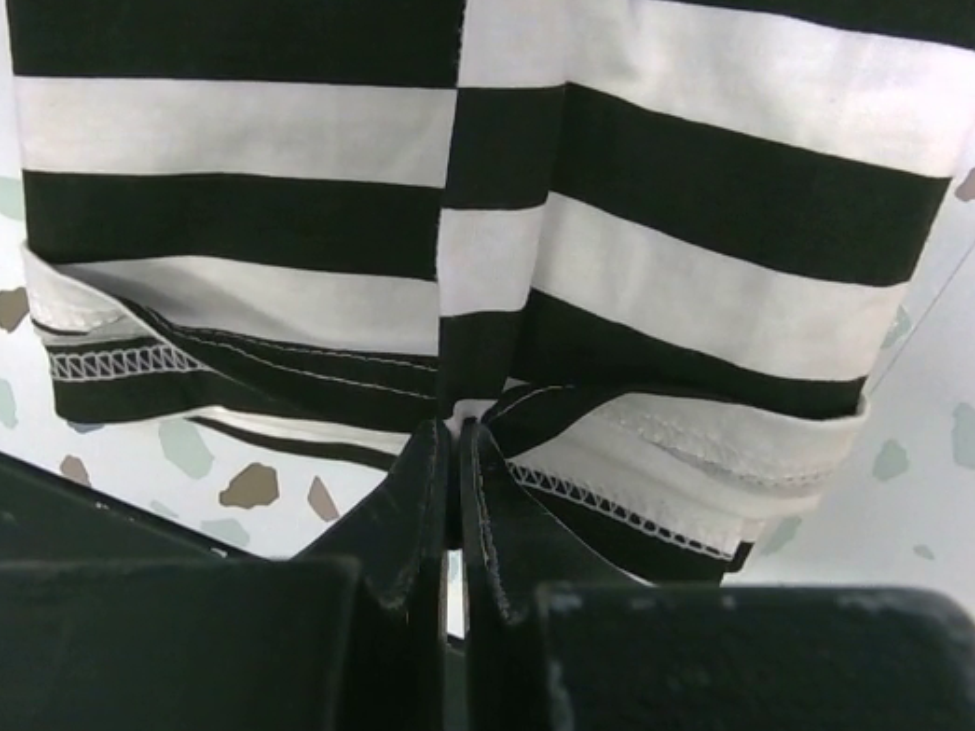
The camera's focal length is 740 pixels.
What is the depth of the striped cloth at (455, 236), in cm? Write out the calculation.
Real size ≈ 17.3 cm
Edge pixels: (28, 236), (925, 236)
Apparent size = 925 − 28 = 897 px
Depth = focal length × real size ÷ apparent size = 740 × 17.3 ÷ 897 = 14.3 cm
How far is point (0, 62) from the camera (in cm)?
15.7
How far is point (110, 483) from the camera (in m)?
0.201
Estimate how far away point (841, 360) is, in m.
0.132
